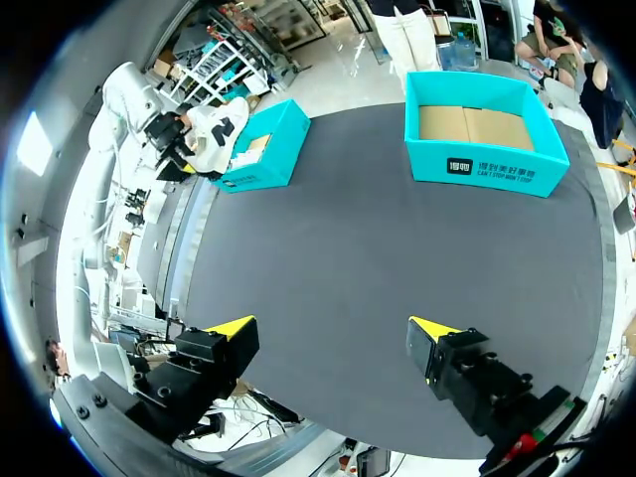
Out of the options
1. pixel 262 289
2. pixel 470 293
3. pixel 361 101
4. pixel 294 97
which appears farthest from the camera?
pixel 294 97

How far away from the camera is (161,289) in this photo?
1.015 m

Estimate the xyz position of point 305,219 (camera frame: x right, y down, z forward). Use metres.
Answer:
(-0.079, -0.071, 0.580)

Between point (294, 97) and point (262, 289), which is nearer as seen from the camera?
point (262, 289)

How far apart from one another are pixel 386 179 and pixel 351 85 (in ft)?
7.287

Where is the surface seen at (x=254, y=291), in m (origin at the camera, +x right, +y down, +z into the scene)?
(-0.240, 0.144, 0.595)

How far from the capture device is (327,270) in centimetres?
50.4

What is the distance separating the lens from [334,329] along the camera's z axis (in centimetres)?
45.4

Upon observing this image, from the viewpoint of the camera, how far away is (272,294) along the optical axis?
560 mm

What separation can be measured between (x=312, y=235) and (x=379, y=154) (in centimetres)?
29.0

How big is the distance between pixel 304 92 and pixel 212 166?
103.72 inches

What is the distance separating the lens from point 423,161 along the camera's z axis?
38.7 centimetres

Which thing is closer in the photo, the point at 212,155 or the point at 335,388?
the point at 335,388

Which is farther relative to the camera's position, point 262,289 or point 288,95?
point 288,95

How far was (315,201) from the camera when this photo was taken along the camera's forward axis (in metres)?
0.583

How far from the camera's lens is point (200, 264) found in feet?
2.611

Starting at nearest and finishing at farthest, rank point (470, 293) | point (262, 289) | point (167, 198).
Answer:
point (470, 293)
point (262, 289)
point (167, 198)

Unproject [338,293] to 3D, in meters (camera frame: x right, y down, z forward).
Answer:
(0.011, 0.114, 0.475)

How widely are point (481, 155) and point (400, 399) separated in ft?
1.716

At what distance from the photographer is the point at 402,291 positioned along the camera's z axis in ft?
1.351

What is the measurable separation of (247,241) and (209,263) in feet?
0.846

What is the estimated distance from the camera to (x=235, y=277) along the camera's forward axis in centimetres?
65.6

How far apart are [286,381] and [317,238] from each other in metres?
0.401
